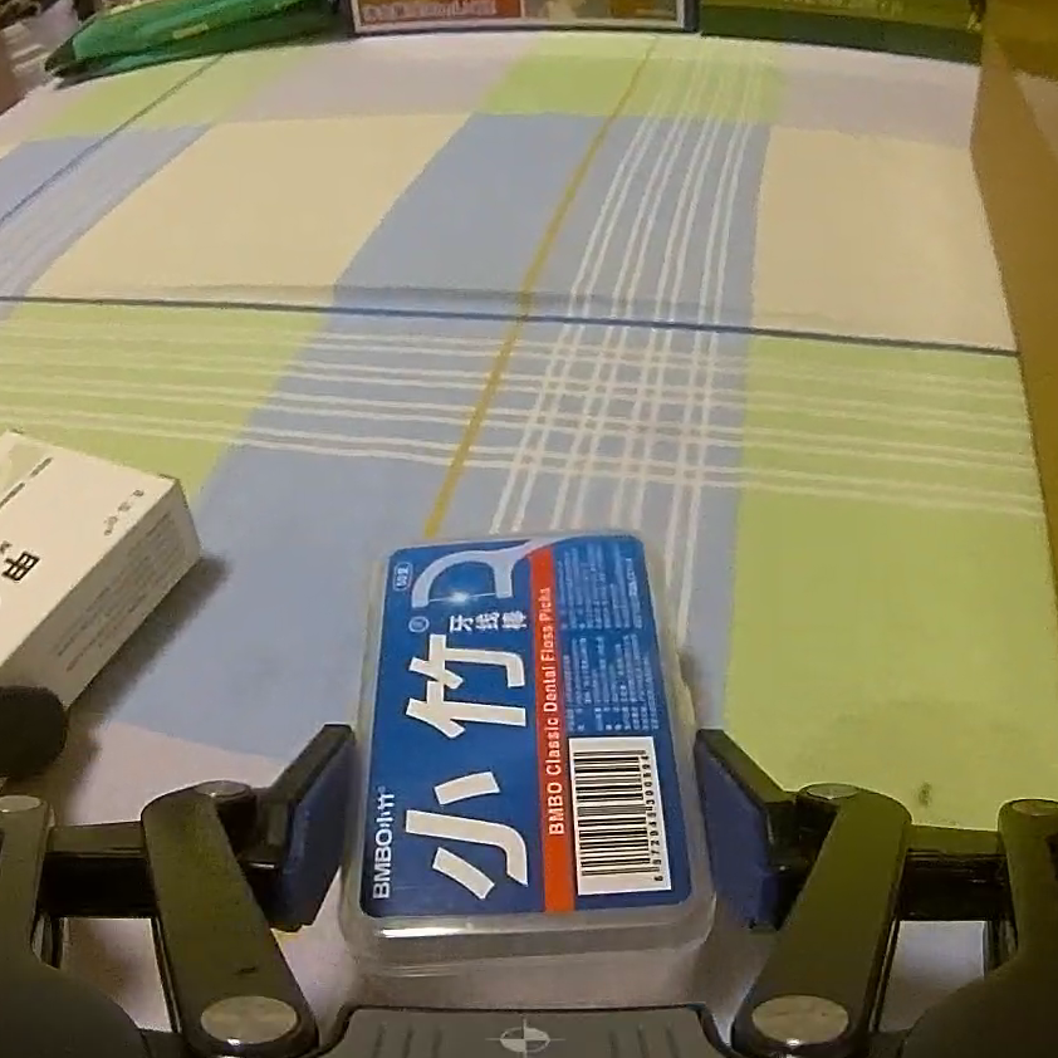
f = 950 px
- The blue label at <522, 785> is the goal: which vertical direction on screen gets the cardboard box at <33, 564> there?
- Down.
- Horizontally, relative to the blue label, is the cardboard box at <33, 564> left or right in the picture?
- Left.
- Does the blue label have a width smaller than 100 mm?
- Yes.
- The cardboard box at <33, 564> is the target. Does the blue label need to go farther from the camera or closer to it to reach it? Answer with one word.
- Farther.
